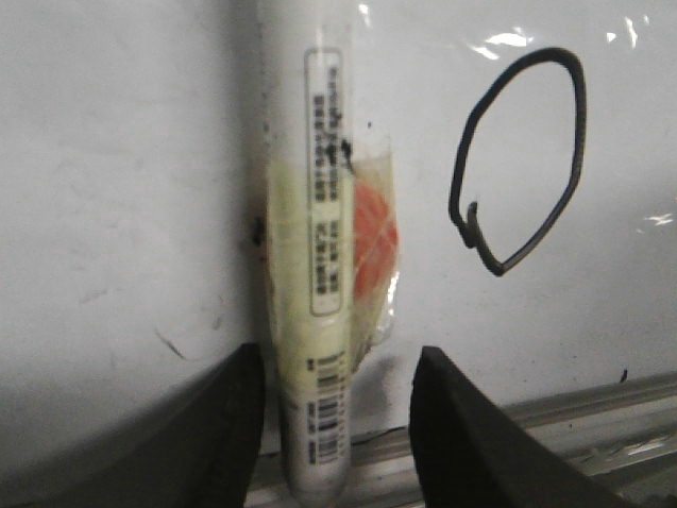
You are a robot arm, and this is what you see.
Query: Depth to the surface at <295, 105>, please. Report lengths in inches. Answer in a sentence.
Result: The distance between the lens and the surface at <295, 105> is 3.3 inches.
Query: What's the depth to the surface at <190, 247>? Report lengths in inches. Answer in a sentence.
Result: Along the camera's viewing axis, the surface at <190, 247> is 4.4 inches out.
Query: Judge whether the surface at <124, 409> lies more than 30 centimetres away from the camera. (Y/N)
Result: N.
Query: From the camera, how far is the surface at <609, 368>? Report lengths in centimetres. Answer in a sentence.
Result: The depth of the surface at <609, 368> is 16.7 centimetres.
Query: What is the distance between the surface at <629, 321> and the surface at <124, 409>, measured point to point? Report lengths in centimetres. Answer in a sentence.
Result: The surface at <629, 321> and the surface at <124, 409> sit about 14.4 centimetres from each other.
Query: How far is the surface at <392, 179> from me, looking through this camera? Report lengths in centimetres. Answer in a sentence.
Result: Measured from the camera, the surface at <392, 179> is 12.0 centimetres away.
